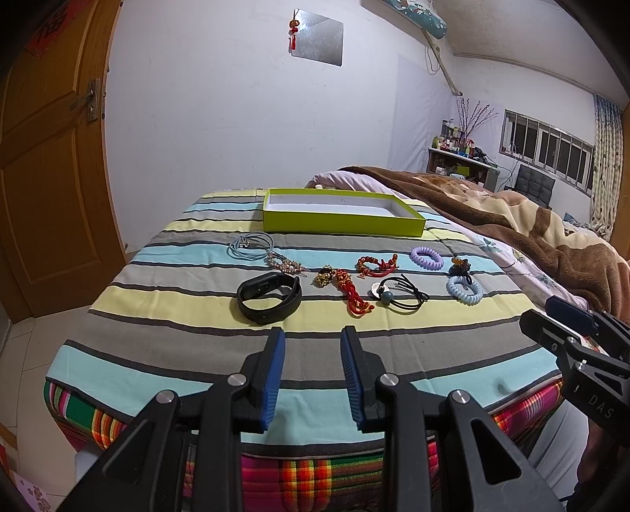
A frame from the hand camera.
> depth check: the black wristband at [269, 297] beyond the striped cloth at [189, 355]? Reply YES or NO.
YES.
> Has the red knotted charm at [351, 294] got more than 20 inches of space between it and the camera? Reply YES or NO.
NO.
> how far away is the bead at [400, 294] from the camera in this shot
Close to 10.2 inches.
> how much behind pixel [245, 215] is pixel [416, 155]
64.6 inches.
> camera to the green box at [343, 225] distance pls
The green box at [343, 225] sits about 14.7 inches away.
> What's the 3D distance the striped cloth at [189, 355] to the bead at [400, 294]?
It's about 8.7 inches.
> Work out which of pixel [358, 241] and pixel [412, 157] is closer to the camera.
Pixel [358, 241] is nearer the lens.
